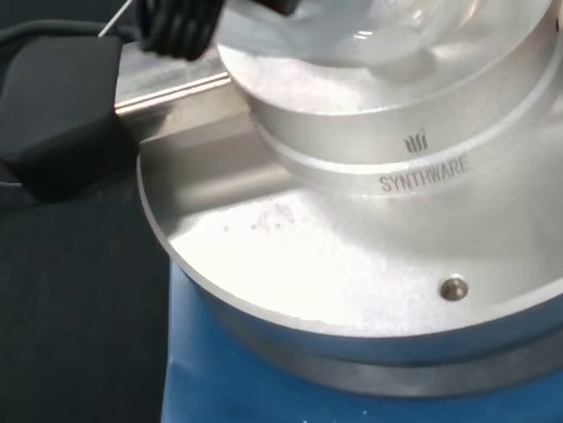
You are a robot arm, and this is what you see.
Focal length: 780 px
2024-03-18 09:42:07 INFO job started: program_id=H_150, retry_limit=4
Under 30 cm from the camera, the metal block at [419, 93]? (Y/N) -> Y
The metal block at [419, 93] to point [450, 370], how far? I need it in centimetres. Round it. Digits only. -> 6
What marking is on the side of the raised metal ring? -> It has the word SYNTHWARE with a small logo above it.
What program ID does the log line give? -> H_150
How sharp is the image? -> Slightly blurry and grainy
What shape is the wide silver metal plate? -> Round, like a disc
